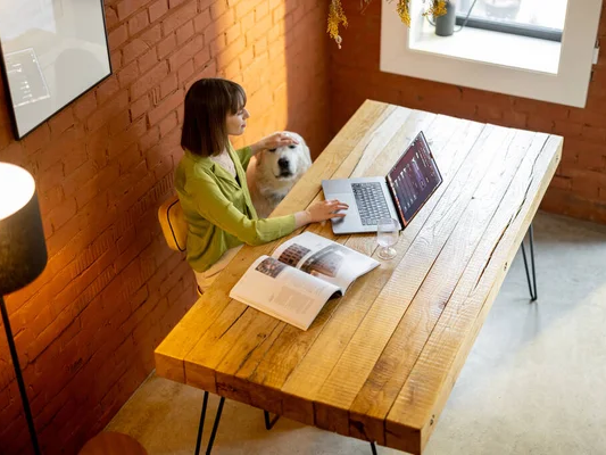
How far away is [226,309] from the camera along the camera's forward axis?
2.70 m

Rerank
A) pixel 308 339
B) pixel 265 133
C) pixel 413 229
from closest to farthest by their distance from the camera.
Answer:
pixel 308 339 < pixel 413 229 < pixel 265 133

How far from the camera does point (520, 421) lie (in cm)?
333

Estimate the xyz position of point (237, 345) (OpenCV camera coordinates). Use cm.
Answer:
(-19, 34, 258)

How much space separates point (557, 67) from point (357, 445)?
197 centimetres

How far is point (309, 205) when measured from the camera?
3.16m

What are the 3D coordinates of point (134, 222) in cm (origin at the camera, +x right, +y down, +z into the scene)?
(-60, -2, 319)

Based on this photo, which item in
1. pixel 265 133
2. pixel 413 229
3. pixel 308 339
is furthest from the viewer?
pixel 265 133

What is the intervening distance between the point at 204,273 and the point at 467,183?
1.02m

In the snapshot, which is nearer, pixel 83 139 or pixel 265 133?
pixel 83 139

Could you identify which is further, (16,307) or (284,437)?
(284,437)

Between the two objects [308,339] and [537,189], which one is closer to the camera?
[308,339]

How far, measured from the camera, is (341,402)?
2.38 meters

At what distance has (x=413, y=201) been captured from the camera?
10.4 feet

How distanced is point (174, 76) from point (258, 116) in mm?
759

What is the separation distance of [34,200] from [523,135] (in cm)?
210

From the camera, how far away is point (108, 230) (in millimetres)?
3064

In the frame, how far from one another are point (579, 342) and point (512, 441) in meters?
0.64

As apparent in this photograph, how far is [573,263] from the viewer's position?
4128 millimetres

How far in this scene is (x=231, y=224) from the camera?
9.55 ft

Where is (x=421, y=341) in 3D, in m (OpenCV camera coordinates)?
(0.34, 0.33, 2.59)

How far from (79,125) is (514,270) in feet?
7.17

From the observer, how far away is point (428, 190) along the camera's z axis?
3.24 metres
